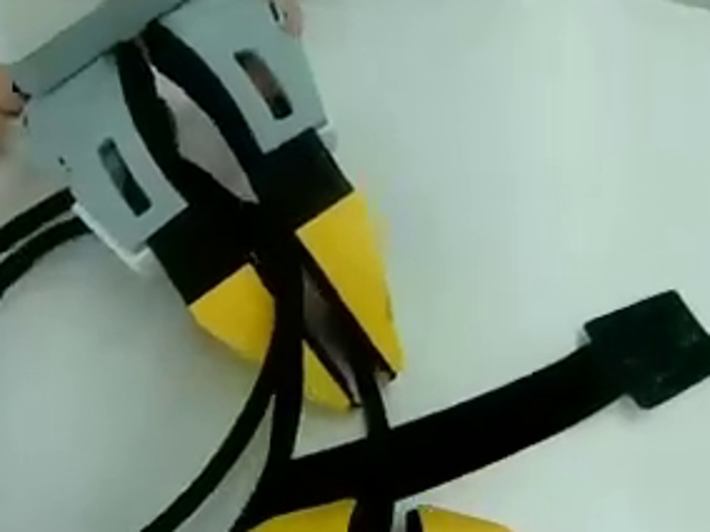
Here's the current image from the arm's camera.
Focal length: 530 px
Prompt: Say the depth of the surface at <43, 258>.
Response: 193 mm from the camera.

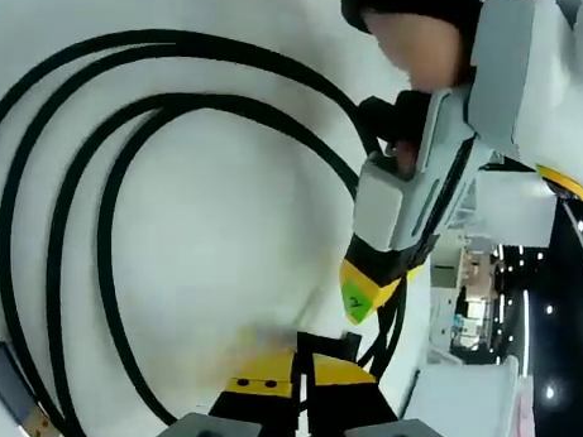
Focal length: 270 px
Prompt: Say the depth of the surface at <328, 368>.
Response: 92 mm from the camera.

